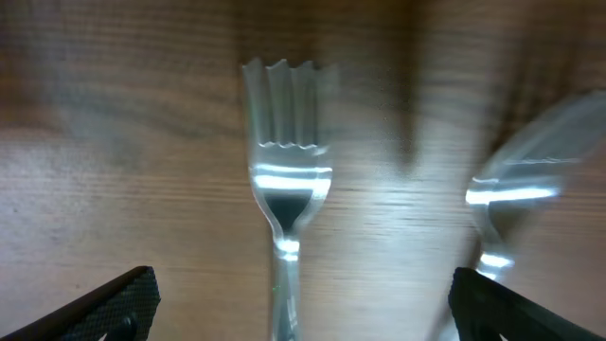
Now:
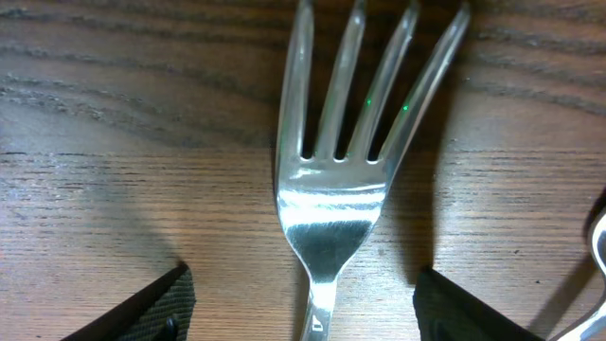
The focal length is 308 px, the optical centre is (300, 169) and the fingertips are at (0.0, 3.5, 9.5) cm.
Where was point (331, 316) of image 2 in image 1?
[299, 272]
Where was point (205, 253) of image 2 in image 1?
[205, 217]
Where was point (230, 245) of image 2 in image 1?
[223, 211]
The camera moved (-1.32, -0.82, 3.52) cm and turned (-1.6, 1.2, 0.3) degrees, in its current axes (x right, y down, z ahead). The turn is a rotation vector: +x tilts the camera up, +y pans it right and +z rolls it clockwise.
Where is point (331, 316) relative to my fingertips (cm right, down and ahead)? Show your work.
In image 1: (299, 272)
Lens distortion: small
With the camera's turn undone = (299, 272) rotated by (1.6, -1.2, -0.3) degrees = (293, 263)
Parallax in y = 263 - 316 = -53 px
Pixels from centre = 263 - 169 = 94 px
Depth = (focal length * move down - pixels from centre * move ahead) / parallax = (308 * (-0.82) - 94 * 3.52) / (-53) = (-252.56 - 330.88) / (-53) = -583.44 / (-53) = 11.0 cm
Right of the camera = (x - centre x) * depth / focal length = (331 - 300) * 11.0 / 308 = 1.1 cm
Down from the camera = (y - centre y) * depth / focal length = (316 - 169) * 11.0 / 308 = 5.2 cm
Offset = (right, down, depth) - fingertips = (1.1, 5.2, 11.0) - (0.0, 3.5, 9.5) = (1.1, 1.7, 1.5) cm
Between the fingers? no
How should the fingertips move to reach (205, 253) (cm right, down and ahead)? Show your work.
In image 1: (205, 217)
Lens distortion: small
With the camera's turn undone = (205, 217) rotated by (1.6, -1.2, -0.3) degrees = (199, 209)
Parallax in y = 209 - 253 = -44 px
Pixels from centre = 209 - 169 = 40 px
Depth = (focal length * move down - pixels from centre * move ahead) / parallax = (308 * (-0.82) - 40 * 3.52) / (-44) = (-252.56 - 140.8) / (-44) = -393.36 / (-44) = 8.9 cm
Right of the camera = (x - centre x) * depth / focal length = (205 - 300) * 8.9 / 308 = -2.7 cm
Down from the camera = (y - centre y) * depth / focal length = (253 - 169) * 8.9 / 308 = 2.4 cm
Offset = (right, down, depth) - fingertips = (-2.7, 2.4, 8.9) - (0.0, 3.5, 9.5) = (-2.7, -1.1, -0.6) cm
Between the fingers? maybe
